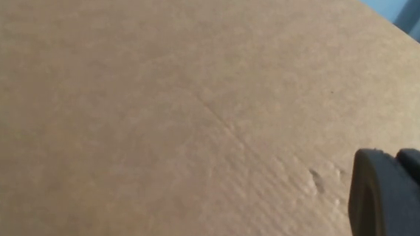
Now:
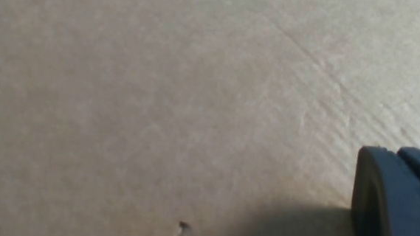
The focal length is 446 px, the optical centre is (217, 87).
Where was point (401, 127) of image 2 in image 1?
[289, 176]
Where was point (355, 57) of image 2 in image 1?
[259, 121]
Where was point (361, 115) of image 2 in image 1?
[258, 167]
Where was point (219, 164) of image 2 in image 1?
[140, 210]
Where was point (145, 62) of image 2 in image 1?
[89, 133]
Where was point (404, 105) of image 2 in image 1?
[294, 158]
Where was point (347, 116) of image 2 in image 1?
[246, 169]
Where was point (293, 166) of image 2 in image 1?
[198, 209]
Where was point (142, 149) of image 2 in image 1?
[80, 200]
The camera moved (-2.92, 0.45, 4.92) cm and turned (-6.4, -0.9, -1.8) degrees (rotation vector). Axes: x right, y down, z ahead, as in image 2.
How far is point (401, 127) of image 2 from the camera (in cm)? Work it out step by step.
Match in image 1: (289, 176)
Lens distortion: small
Corrected for the turn = (289, 176) rotated by (6.4, 0.9, 1.8) degrees = (293, 128)
Shift in x = 293 - 401 = -108 px
Pixels from centre = 293 - 217 = 76 px
Depth = (focal length · move right - pixels from centre · move ahead) / shift = (446 · (-2.92) - 76 · 4.92) / (-108) = (-1302.32 - 373.92) / (-108) = -1676.24 / (-108) = 15.5 cm
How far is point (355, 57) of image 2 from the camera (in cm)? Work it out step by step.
Match in image 1: (259, 121)
Lens distortion: small
Corrected for the turn = (259, 121) rotated by (6.4, 0.9, 1.8) degrees = (266, 73)
Shift in x = 266 - 355 = -89 px
Pixels from centre = 266 - 217 = 49 px
Depth = (focal length · move right - pixels from centre · move ahead) / shift = (446 · (-2.92) - 49 · 4.92) / (-89) = (-1302.32 - 241.08) / (-89) = -1543.4 / (-89) = 17.3 cm
